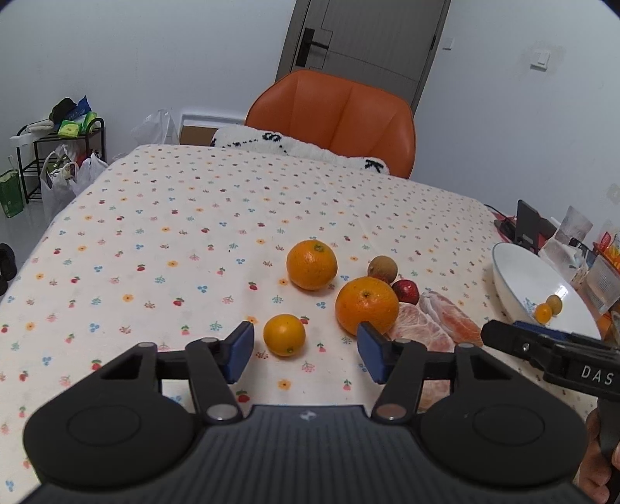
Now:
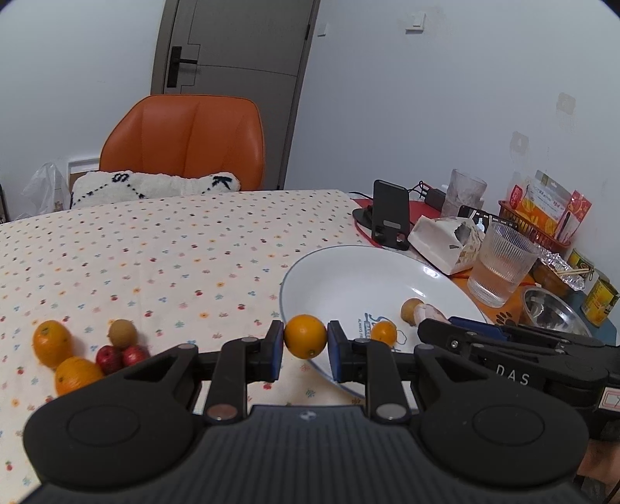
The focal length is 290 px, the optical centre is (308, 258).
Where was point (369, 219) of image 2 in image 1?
[509, 230]
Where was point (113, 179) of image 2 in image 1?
[264, 137]
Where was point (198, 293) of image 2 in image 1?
[417, 253]
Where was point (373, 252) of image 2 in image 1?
[529, 255]
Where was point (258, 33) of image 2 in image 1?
[387, 33]
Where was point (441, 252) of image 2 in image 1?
[562, 270]
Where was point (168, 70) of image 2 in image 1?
[299, 49]
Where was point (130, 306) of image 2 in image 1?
[364, 249]
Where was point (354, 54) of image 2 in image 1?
[478, 75]
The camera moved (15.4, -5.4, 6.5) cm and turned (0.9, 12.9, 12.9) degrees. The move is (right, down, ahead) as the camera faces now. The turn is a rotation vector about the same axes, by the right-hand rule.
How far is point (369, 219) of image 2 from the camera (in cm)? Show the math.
Same point in image 1: (509, 230)
Lens distortion: too large to triangulate
Depth by eye ≈ 48.2 cm
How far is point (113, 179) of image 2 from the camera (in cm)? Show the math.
Same point in image 1: (264, 137)
Lens distortion: too large to triangulate
Depth by eye ≈ 57.9 cm
